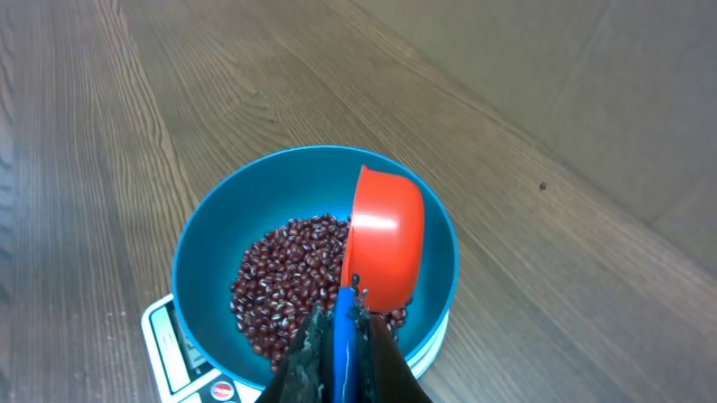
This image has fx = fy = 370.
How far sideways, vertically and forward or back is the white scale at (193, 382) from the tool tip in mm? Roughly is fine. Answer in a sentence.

The arm brings its fingertips to the white scale by translating the gripper 112 mm to the left, 146 mm down and 101 mm forward.

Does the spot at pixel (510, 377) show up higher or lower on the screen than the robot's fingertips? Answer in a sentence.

In the photo, the spot at pixel (510, 377) appears lower than the robot's fingertips.

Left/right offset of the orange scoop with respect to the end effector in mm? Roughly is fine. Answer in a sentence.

Measured left/right from the fingertips, the orange scoop sits 11 mm to the right.

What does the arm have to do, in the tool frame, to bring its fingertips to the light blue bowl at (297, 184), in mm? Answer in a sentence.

The hand-frame displacement from the fingertips to the light blue bowl at (297, 184) is 47 mm to the left, 36 mm down and 192 mm forward.

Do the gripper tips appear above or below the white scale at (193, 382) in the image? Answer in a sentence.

The gripper tips appear above the white scale at (193, 382) in the image.

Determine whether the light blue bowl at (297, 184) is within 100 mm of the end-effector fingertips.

No.

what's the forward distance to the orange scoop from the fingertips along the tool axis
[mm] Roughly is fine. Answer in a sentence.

The forward distance from the fingertips along the gripper's pointing direction to the orange scoop is 46 mm.

